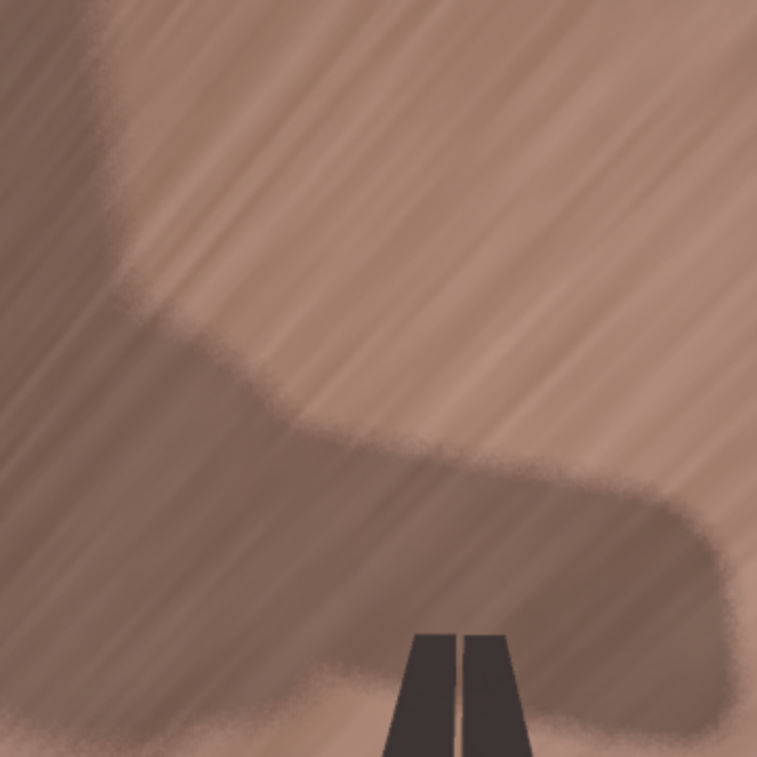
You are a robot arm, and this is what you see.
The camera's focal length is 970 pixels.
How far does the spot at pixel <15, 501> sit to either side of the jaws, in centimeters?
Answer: 7.6 cm left
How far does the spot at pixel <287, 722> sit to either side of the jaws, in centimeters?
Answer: 2.7 cm left
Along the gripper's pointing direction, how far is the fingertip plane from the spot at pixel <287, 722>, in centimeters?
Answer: roughly 2.0 cm
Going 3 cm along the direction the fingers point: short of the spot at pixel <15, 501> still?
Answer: yes
